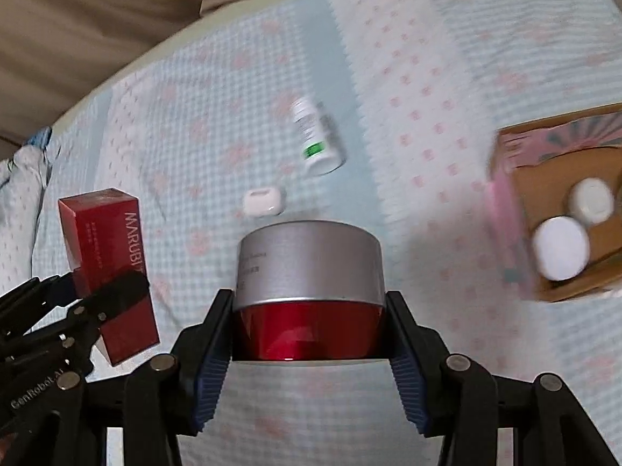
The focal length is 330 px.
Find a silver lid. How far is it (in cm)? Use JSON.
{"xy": [290, 261], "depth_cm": 9.6}
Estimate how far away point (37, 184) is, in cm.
70.5
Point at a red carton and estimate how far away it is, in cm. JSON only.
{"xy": [101, 229], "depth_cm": 14.1}
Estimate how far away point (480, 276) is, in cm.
32.7
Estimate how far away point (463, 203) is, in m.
0.354
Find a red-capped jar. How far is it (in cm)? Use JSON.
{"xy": [311, 280], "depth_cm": 9.3}
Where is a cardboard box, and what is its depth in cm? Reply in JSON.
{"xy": [532, 191], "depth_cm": 31.9}
